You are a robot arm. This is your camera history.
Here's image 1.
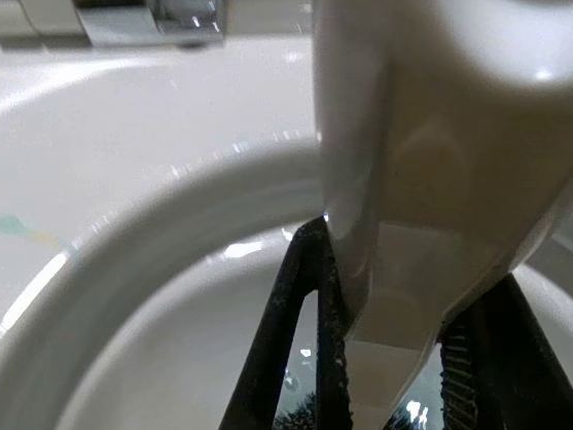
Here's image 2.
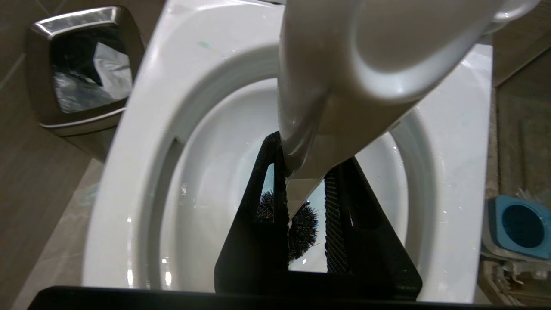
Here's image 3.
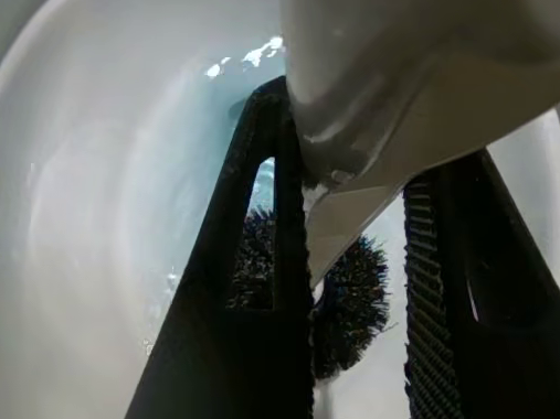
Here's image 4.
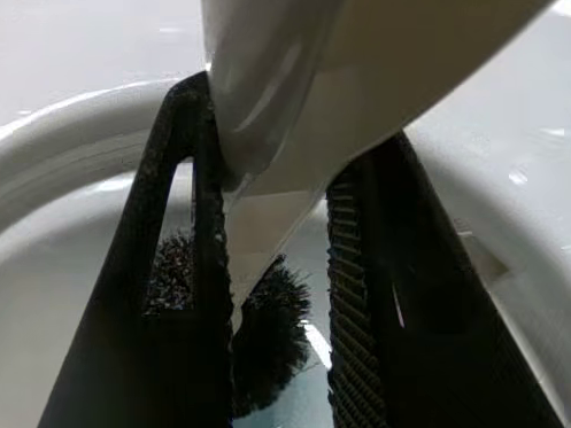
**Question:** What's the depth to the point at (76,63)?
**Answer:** about 24.8 cm

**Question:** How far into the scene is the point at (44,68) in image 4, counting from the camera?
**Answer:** about 24.6 cm

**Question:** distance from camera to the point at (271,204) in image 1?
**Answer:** about 28.8 cm

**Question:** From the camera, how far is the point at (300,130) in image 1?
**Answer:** about 26.8 cm

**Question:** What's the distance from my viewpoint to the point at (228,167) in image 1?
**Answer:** about 26.7 cm

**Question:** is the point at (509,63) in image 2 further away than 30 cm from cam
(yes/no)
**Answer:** yes

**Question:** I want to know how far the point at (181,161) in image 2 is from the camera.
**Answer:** about 32.9 cm

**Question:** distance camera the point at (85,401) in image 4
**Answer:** about 7.5 cm

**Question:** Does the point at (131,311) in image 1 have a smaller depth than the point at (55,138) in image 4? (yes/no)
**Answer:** no

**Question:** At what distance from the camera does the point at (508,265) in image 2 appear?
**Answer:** about 58.9 cm

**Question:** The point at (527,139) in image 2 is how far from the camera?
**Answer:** about 74.6 cm

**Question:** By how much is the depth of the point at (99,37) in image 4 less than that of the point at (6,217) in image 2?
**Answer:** 25.5 cm

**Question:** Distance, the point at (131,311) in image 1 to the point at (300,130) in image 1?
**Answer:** about 10.8 cm

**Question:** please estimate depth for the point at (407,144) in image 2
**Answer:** about 32.8 cm

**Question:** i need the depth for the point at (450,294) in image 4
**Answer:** about 9.0 cm

